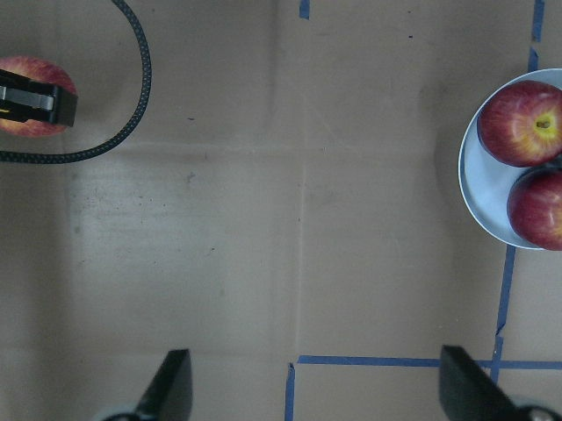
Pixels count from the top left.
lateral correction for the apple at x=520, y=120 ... right
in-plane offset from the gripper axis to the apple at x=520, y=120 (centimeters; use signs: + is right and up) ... 19.5, 11.4
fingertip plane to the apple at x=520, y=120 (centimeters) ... 21.0
